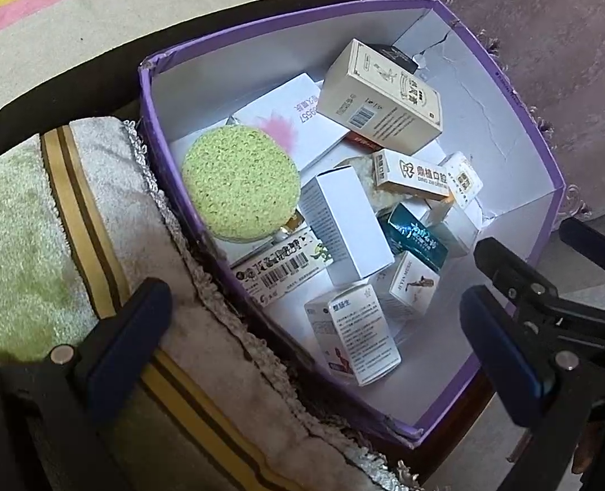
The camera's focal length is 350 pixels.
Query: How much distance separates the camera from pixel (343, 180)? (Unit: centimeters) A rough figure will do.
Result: 25 centimeters
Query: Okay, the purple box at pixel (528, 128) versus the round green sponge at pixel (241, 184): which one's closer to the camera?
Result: the round green sponge
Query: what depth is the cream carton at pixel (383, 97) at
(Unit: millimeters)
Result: 238 millimeters
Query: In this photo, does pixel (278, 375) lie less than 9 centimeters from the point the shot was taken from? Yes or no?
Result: no
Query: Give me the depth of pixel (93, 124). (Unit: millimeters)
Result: 128 millimeters
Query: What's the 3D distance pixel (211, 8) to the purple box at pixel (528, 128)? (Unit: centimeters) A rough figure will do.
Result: 31 centimeters
